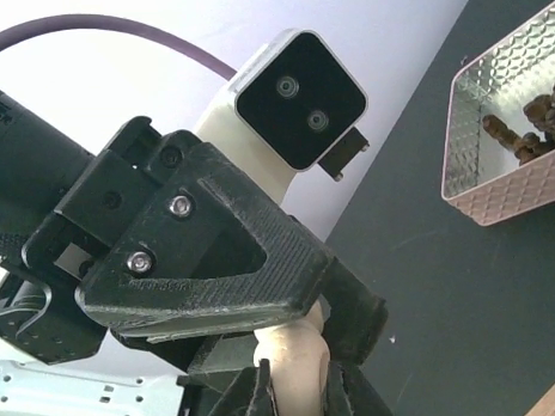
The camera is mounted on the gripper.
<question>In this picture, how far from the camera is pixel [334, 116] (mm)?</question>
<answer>187</answer>
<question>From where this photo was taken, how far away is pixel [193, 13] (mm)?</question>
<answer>666</answer>
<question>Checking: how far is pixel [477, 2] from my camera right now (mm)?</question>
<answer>655</answer>
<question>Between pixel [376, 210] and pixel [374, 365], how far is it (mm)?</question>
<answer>217</answer>
